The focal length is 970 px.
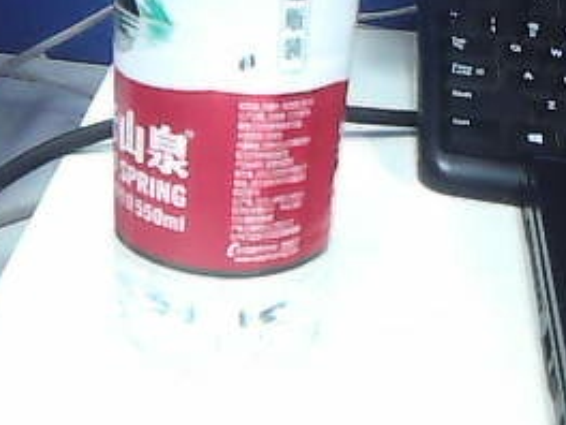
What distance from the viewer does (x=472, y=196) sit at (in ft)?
1.271

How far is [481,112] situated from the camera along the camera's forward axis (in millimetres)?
399

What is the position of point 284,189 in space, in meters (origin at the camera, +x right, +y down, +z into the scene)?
(0.000, -0.006, 0.242)

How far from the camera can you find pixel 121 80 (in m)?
0.242

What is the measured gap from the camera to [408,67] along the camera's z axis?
523 mm

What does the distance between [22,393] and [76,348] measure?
0.021 metres

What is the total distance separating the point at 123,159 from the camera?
0.814 ft

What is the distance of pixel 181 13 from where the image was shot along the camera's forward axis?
0.723 feet

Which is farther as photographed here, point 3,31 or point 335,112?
point 3,31

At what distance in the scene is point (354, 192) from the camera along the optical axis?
371 mm

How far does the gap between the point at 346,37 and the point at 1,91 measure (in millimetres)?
389

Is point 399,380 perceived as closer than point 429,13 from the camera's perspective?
Yes

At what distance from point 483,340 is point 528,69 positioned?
0.173m

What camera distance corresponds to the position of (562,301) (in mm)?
277

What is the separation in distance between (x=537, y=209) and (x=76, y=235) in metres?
0.155

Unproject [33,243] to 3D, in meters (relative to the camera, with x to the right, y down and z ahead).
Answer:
(-0.074, 0.009, 0.304)

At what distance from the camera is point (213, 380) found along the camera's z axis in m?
0.254

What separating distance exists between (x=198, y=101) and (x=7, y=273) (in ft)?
0.301

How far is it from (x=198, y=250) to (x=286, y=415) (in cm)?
4.7

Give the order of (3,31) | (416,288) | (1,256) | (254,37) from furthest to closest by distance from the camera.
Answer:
(3,31), (1,256), (416,288), (254,37)

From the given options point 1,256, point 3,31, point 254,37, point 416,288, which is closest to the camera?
point 254,37

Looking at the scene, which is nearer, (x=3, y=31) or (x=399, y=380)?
(x=399, y=380)

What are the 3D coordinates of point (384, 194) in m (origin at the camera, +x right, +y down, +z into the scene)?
(0.039, -0.007, 0.373)
